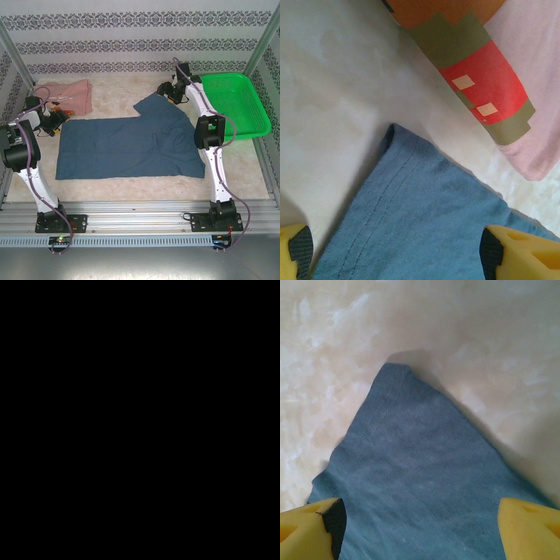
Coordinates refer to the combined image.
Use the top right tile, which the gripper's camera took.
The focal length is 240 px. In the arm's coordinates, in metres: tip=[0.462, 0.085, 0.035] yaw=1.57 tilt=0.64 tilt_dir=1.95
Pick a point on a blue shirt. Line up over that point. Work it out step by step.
Blue shirt: pixel (416, 207)
Going straight down, the gripper lands at: (373, 216)
Error right in the image ≈ 0.024 m
Error up in the image ≈ -0.001 m
Image right, in the arm's axes = (cos(yaw), sin(yaw)) = (cos(1.57), sin(1.57)) = (0.001, 1.000)
Image up, in the arm's axes = (-sin(yaw), cos(yaw)) = (-1.000, 0.001)
Move = error right × image right + error up × image up = 0.024 × (0.001, 1.000) + (-0.001) × (-1.000, 0.001) = (0.001, 0.024) m
Target = tip + move = (0.462, 0.085) + (0.001, 0.024) = (0.463, 0.109) m
Distance to move = √(0.001² + 0.024²) = 0.024 m
Lined up already (within 0.02 m)? 0.024 ≥ 0.02, so no
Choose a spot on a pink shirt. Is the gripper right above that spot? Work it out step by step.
Pink shirt: pixel (556, 91)
Going straight down, the gripper lands at: (373, 216)
Error right in the image ≈ 0.094 m
Error up in the image ≈ 0.056 m
Image right, in the arm's axes = (cos(yaw), sin(yaw)) = (cos(1.57), sin(1.57)) = (0.001, 1.000)
Image up, in the arm's axes = (-sin(yaw), cos(yaw)) = (-1.000, 0.001)
Move = error right × image right + error up × image up = 0.094 × (0.001, 1.000) + 0.056 × (-1.000, 0.001) = (-0.056, 0.094) m
Target = tip + move = (0.462, 0.085) + (-0.056, 0.094) = (0.406, 0.179) m
Distance to move = √((-0.056)² + 0.094²) = 0.109 m
Lined up (within 0.02 m)? 0.109 ≥ 0.02, so no
